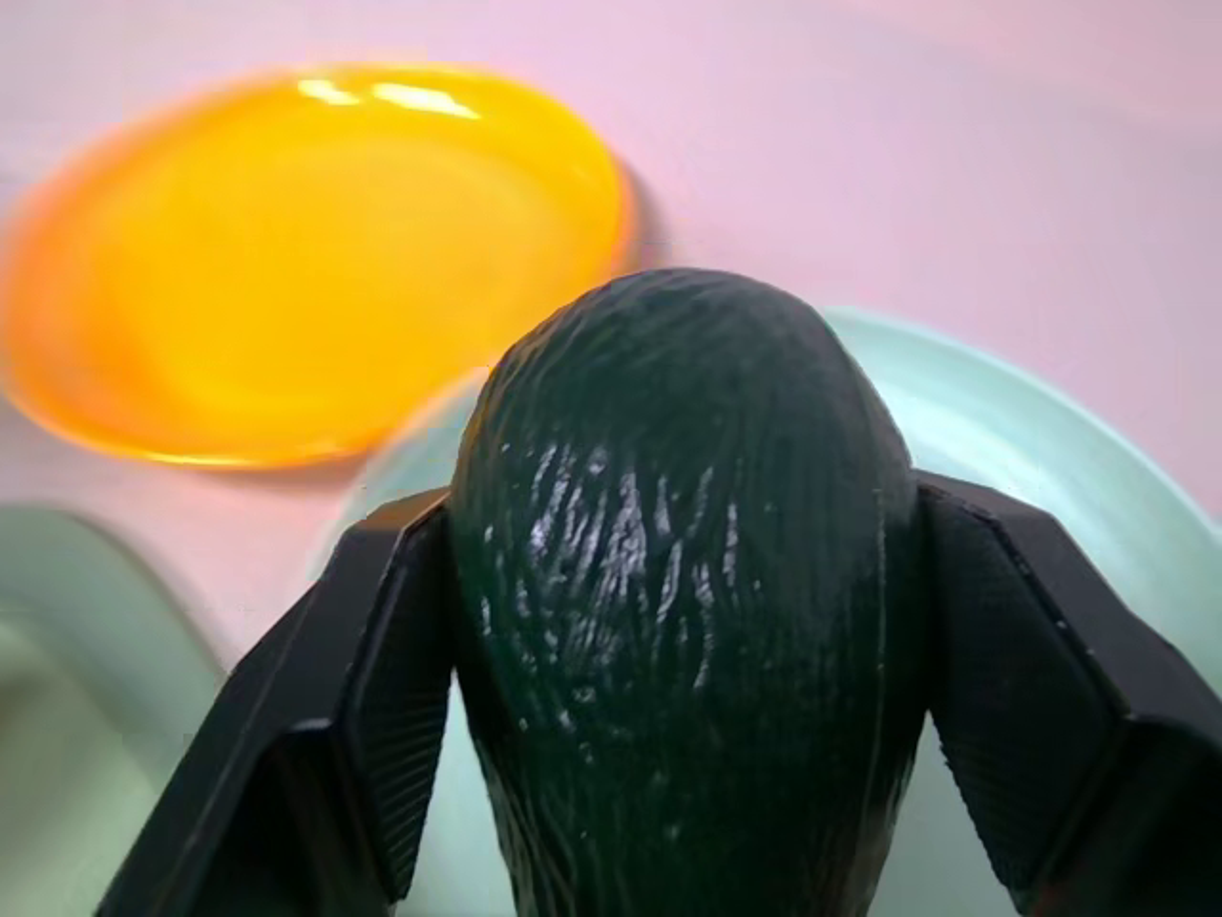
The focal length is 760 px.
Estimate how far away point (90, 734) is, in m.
0.155
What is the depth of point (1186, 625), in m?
0.147
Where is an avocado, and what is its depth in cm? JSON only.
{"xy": [684, 524], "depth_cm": 6.8}
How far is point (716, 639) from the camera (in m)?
0.065
